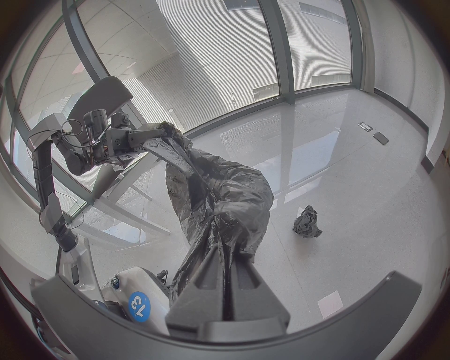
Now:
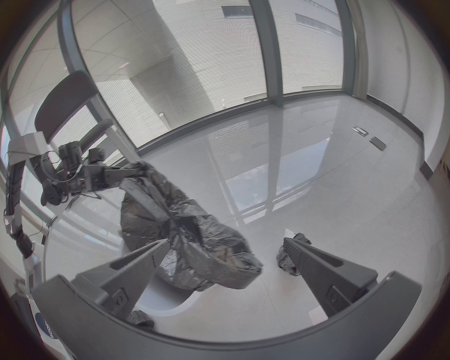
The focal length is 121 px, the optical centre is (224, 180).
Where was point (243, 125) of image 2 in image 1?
[259, 123]
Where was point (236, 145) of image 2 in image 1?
[255, 142]
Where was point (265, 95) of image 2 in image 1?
[277, 92]
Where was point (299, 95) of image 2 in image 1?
[309, 91]
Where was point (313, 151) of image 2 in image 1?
[321, 147]
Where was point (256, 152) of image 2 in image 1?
[272, 148]
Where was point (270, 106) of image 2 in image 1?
[282, 104]
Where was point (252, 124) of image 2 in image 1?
[267, 122]
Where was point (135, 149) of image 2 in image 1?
hidden
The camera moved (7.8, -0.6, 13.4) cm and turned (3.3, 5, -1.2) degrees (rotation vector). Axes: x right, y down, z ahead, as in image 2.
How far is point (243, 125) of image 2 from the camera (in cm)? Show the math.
In image 1: (259, 123)
Lens distortion: small
Without the rotation = (259, 123) rotated by (-3.3, -5, 1.2) degrees = (248, 133)
Disparity in y = 133 − 125 = 8 px, too small to triangulate
Depth by eye ≈ 86.9 cm
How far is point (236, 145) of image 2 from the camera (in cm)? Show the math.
In image 1: (255, 142)
Lens distortion: small
Without the rotation = (255, 142) rotated by (-3.3, -5, 1.2) degrees = (244, 151)
Disparity in x = 244 − 236 = 8 px, too small to triangulate
Depth by eye ≈ 72.6 cm
